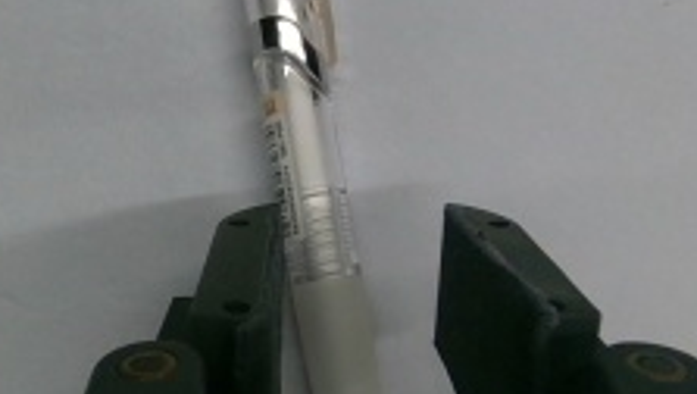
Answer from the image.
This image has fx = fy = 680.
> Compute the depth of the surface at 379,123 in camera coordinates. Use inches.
Around 4.9 in
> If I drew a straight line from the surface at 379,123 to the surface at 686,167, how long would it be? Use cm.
Around 6.6 cm
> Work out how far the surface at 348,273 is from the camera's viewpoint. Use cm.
Around 10.1 cm
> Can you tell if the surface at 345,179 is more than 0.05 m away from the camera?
Yes
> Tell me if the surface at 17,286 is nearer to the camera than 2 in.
No
